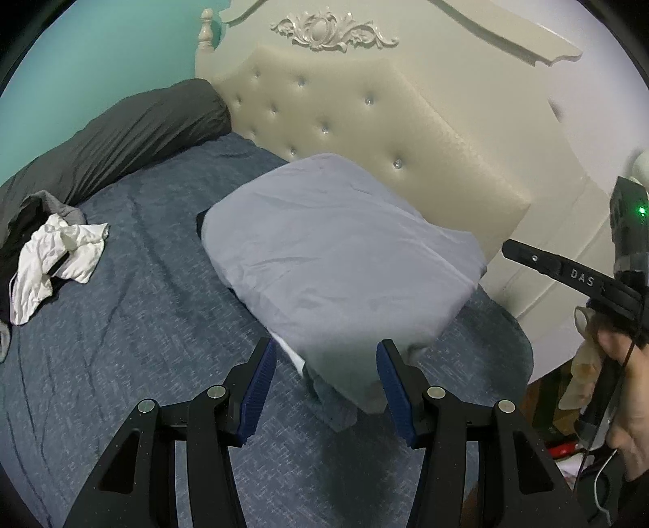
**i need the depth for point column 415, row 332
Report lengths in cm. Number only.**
15.5

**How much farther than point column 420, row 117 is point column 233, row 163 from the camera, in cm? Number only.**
26.4

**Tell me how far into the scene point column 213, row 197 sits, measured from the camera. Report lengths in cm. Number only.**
52.0

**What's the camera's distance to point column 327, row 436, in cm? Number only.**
25.4

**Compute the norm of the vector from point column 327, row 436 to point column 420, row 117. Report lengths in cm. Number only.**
48.8

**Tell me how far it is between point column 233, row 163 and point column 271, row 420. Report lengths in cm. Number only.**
61.4

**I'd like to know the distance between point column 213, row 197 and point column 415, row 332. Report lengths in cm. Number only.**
53.1

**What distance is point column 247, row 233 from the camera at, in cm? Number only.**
26.7

